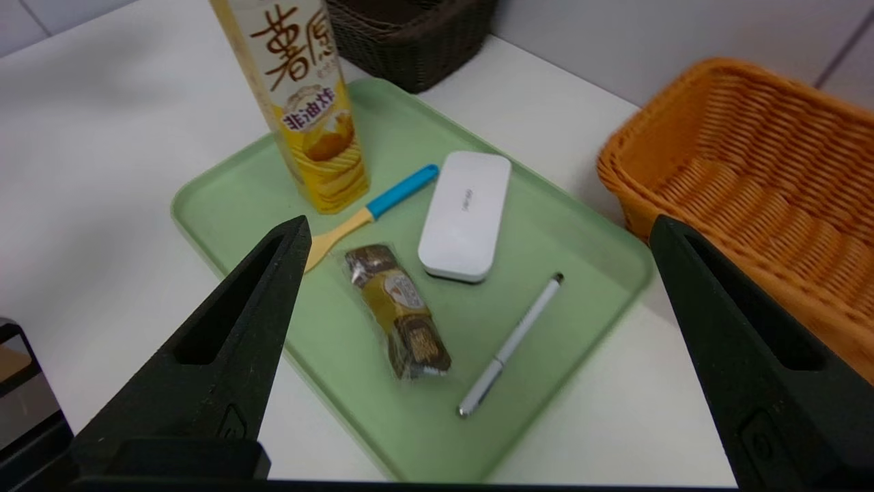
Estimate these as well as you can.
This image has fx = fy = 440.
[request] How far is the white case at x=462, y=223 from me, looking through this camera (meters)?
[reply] It's 0.364 meters away.
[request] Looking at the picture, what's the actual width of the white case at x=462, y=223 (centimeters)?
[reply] About 6.0 centimeters.
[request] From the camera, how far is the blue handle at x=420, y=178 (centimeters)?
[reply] 41.0 centimeters from the camera.
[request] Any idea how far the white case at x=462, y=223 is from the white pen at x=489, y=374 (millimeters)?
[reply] Approximately 122 millimeters.
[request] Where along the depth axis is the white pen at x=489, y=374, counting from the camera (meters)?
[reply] I'd estimate 0.316 meters.
